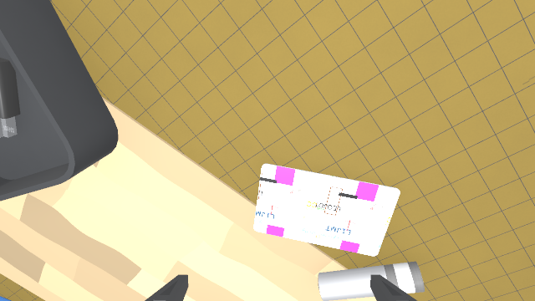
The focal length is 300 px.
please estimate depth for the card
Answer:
196 millimetres
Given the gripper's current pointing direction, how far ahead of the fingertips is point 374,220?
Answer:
49 millimetres
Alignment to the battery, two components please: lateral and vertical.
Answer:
55 millimetres right, then 30 millimetres down
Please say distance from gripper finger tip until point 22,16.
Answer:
186 millimetres
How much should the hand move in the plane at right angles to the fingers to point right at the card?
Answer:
31 millimetres right, then 16 millimetres up
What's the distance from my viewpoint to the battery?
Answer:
196 millimetres
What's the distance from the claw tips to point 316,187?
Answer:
65 millimetres
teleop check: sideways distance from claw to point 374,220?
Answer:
63 millimetres right
